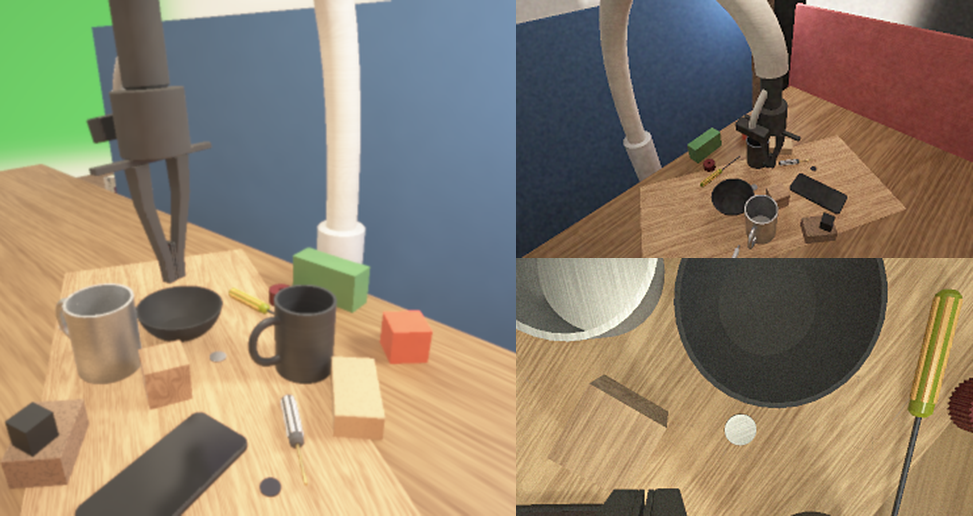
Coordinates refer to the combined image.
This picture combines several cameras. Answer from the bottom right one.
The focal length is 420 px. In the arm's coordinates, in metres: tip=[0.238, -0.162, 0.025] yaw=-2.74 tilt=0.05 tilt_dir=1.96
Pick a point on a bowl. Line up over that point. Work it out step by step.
Bowl: pixel (780, 296)
Where the gripper would land: (657, 442)
Error right in the picture ≈ 0.072 m
Error up in the picture ≈ 0.078 m
Picture right, in the arm's axes = (cos(yaw), sin(yaw)) = (cos(-2.74), sin(-2.74)) = (-0.920, -0.391)
Picture up, in the arm's axes = (-sin(yaw), cos(yaw)) = (0.391, -0.920)
Move = error right · picture right + error up · picture up = 0.072 · (-0.920, -0.391) + 0.078 · (0.391, -0.920) = (-0.036, -0.100) m
Target = tip + move = (0.238, -0.162) + (-0.036, -0.100) = (0.202, -0.262) m
Distance to move = √((-0.036)² + (-0.100)²) = 0.106 m
Lined up before the move (within 0.02 m)? 0.106 ≥ 0.02, so no
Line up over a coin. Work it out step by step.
Coin: pixel (739, 429)
Where the gripper would land: (657, 442)
Error right in the picture ≈ 0.050 m
Error up in the picture ≈ -0.004 m
Picture right, in the arm's axes = (cos(yaw), sin(yaw)) = (cos(-2.74), sin(-2.74)) = (-0.920, -0.391)
Picture up, in the arm's axes = (-sin(yaw), cos(yaw)) = (0.391, -0.920)
Move = error right · picture right + error up · picture up = 0.050 · (-0.920, -0.391) + (-0.004) · (0.391, -0.920) = (-0.048, -0.016) m
Target = tip + move = (0.238, -0.162) + (-0.048, -0.016) = (0.190, -0.178) m
Distance to move = √((-0.048)² + (-0.016)²) = 0.051 m
Lined up before the move (within 0.02 m)? 0.051 ≥ 0.02, so no
